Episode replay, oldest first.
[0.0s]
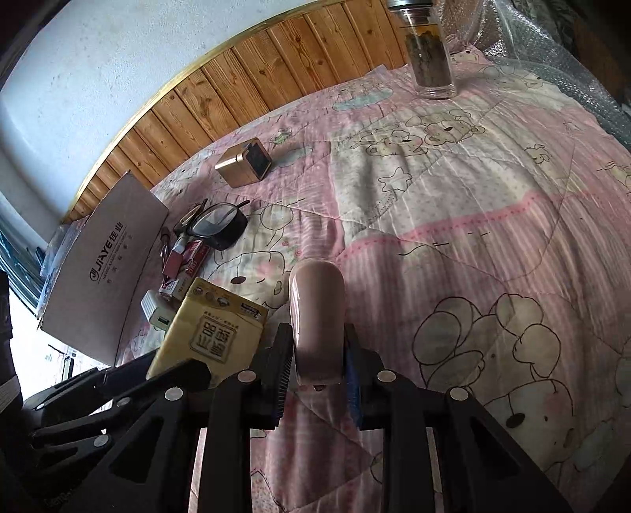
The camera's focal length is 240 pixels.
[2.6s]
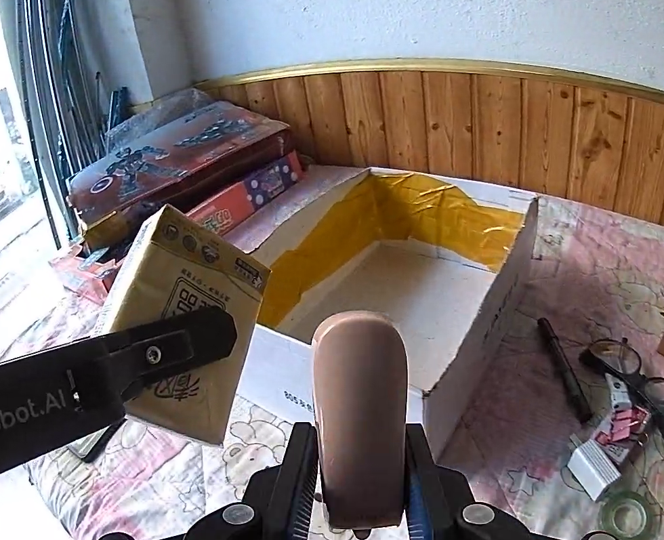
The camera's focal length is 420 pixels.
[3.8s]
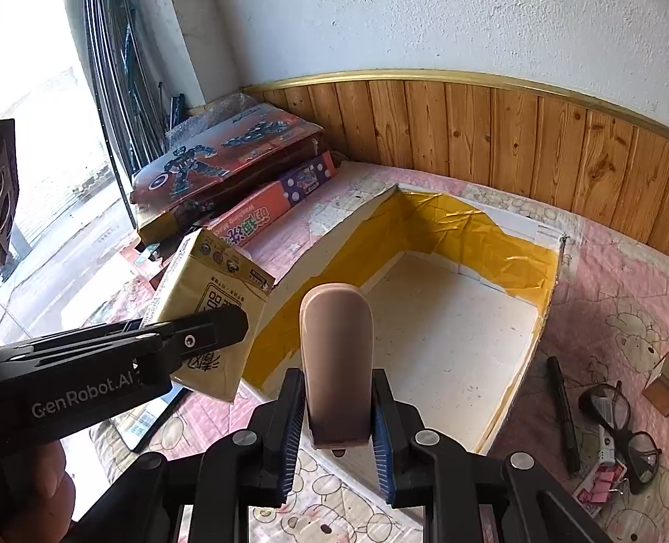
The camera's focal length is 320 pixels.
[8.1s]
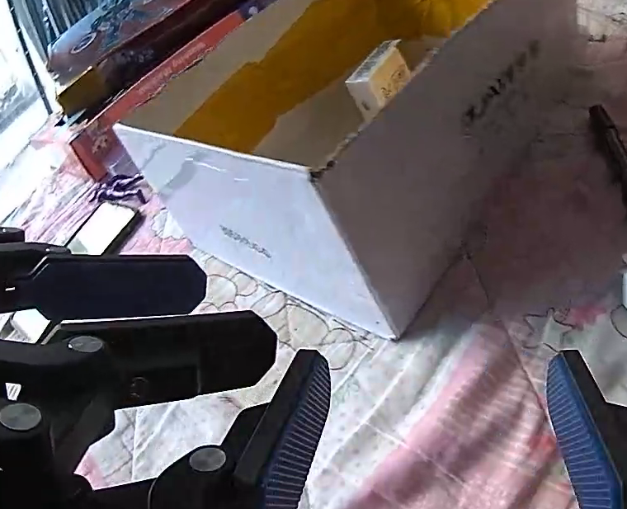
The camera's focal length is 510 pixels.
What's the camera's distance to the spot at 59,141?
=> 610 mm
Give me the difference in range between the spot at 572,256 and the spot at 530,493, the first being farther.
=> 72 mm
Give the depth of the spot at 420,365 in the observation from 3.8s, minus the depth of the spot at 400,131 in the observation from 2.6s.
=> -457 mm
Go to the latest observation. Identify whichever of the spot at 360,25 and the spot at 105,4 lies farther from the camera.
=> The spot at 105,4
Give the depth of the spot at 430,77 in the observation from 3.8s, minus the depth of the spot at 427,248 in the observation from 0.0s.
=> 374 mm
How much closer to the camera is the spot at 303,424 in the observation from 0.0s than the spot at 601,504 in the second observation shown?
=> 126 mm
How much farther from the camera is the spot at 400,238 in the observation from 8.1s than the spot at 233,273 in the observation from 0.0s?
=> 43 mm
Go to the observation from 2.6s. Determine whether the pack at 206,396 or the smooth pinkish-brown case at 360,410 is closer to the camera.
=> The smooth pinkish-brown case
